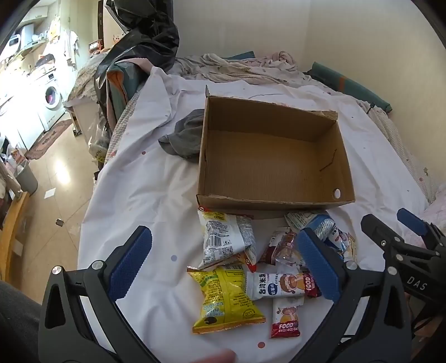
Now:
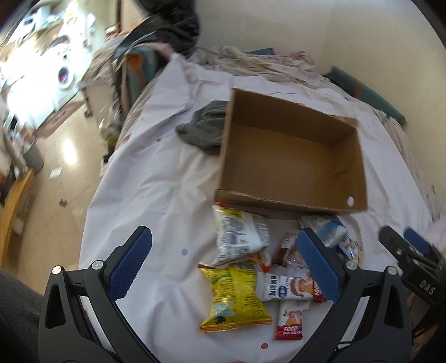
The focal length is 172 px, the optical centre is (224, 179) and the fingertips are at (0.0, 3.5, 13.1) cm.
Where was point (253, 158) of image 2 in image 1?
[234, 162]
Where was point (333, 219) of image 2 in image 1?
[320, 213]
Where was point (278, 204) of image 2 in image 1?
[260, 203]
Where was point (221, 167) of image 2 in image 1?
[200, 172]
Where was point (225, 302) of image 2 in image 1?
[213, 302]
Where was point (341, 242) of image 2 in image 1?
[330, 235]
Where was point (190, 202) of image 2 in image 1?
[176, 209]
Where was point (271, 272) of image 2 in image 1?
[260, 271]
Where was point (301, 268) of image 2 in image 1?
[291, 265]
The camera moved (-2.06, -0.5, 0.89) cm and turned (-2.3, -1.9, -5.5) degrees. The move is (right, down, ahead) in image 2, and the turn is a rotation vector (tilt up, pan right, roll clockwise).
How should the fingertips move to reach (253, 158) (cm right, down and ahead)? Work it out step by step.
Same point in image 1: (234, 162)
Lens distortion: too large to triangulate
Estimated depth ≈ 34.1 cm
Right of the camera ≈ 5.9 cm
Down from the camera ≈ -4.2 cm
Offset = (right, down, depth) − fingertips = (5.9, -4.2, 34.1) − (0.0, 3.5, 13.1) = (5.9, -7.7, 21.0) cm
Would closing now pinch that exact spot? no
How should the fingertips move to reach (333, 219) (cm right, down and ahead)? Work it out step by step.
Same point in image 1: (320, 213)
Lens distortion: too large to triangulate
Estimated depth ≈ 25.4 cm
Right of the camera ≈ 19.4 cm
Down from the camera ≈ 7.0 cm
Offset = (right, down, depth) − fingertips = (19.4, 7.0, 25.4) − (0.0, 3.5, 13.1) = (19.4, 3.5, 12.3) cm
Would closing now pinch that exact spot? no
